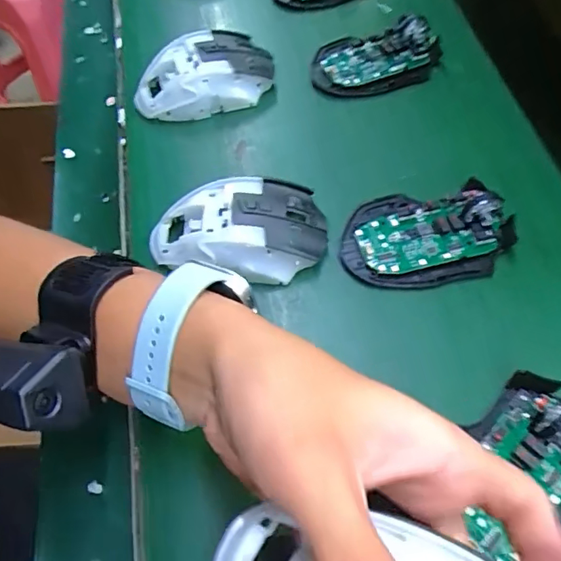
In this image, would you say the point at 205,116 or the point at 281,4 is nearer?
the point at 205,116

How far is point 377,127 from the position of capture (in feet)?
1.437

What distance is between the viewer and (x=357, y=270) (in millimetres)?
341

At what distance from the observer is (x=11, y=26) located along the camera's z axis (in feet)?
3.300

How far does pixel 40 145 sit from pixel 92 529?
3.026 feet

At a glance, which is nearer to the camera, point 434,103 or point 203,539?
point 203,539

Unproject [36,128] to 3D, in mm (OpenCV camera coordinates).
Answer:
(-474, -295, 996)

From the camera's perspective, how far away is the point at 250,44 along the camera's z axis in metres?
0.438

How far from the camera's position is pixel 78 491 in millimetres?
272

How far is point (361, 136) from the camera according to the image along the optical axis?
1.437ft

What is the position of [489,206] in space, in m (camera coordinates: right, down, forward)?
(0.136, -0.049, 0.341)

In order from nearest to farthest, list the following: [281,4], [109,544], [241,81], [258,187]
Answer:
[109,544], [258,187], [241,81], [281,4]

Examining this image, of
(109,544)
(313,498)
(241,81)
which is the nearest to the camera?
(313,498)

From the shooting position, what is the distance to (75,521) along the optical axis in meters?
0.266

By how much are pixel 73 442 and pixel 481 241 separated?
279mm

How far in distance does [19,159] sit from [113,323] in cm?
91.6

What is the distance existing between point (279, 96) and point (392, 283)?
0.641ft

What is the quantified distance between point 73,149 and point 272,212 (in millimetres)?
181

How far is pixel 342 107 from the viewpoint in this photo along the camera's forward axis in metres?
0.437

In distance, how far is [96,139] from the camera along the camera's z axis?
40.2cm

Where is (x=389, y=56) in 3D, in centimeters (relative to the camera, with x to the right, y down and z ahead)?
(9.4, -19.3, 44.6)
